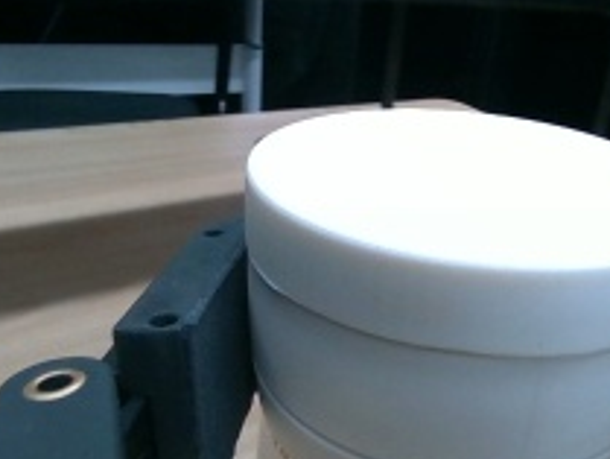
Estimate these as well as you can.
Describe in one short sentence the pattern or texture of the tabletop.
It has a light brown, wood-like grain.
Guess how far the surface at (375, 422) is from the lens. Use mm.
68 mm
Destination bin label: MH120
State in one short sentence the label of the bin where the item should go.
The item should go in the bin labelled MH120.
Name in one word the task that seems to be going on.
Grasping
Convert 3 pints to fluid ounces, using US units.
48 fluid ounces
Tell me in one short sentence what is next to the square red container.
The container is round and white, not square and red, and a dark gripper part is next to it.
